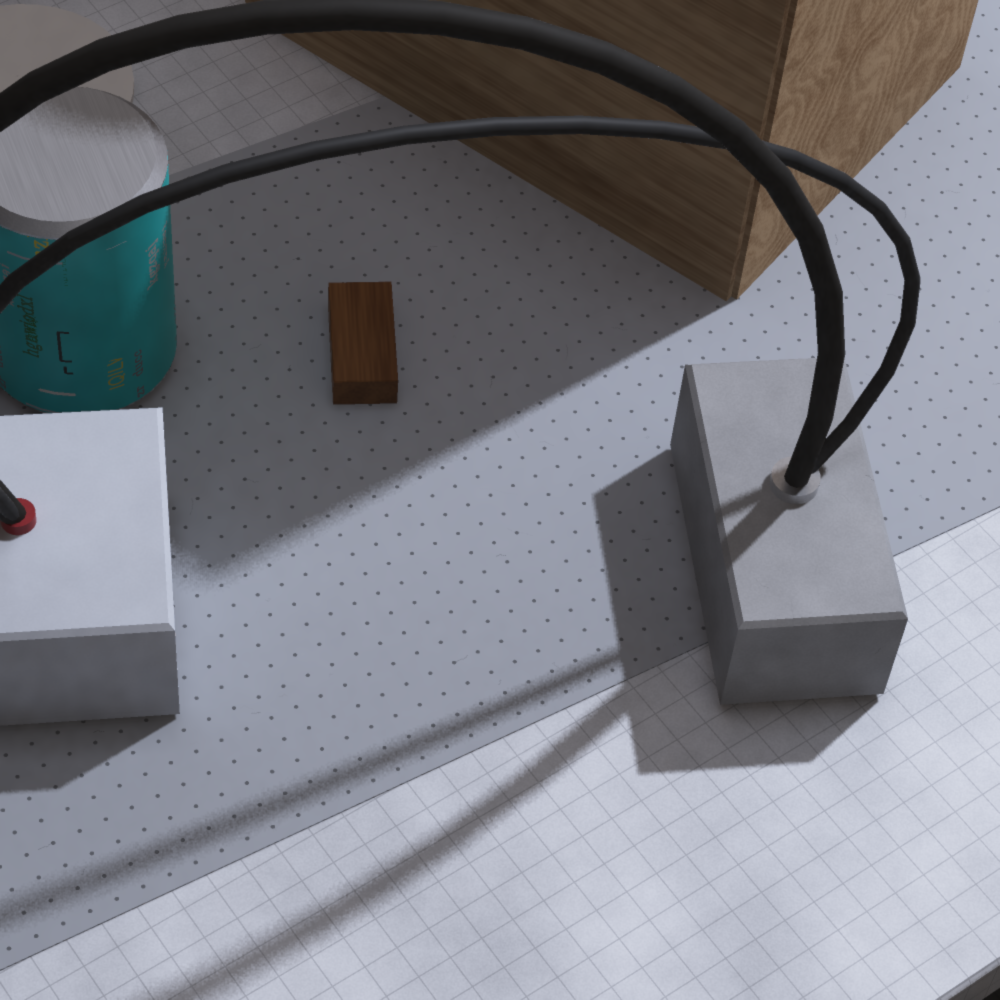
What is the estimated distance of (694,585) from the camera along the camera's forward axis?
39.94 inches

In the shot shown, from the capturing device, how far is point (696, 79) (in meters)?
1.023

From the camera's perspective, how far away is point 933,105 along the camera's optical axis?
117.1 cm

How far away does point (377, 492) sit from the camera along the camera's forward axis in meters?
1.031

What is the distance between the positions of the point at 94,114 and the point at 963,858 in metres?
0.407

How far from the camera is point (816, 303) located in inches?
34.16

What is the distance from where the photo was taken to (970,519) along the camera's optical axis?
3.415 feet

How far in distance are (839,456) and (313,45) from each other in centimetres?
32.0

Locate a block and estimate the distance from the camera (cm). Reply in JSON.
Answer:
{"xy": [362, 343], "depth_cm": 105.4}

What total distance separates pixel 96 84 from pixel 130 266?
0.616ft

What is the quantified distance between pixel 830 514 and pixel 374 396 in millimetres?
189

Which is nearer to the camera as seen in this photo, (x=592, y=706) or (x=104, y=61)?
(x=104, y=61)

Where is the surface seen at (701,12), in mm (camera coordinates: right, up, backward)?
(73, 178, -998)

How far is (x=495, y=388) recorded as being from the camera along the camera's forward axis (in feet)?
3.491

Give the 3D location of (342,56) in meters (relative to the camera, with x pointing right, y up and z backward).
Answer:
(-0.066, 0.187, -1.154)

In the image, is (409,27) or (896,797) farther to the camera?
(896,797)

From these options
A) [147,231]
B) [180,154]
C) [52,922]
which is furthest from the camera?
[180,154]

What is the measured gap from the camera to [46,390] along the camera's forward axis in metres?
1.026
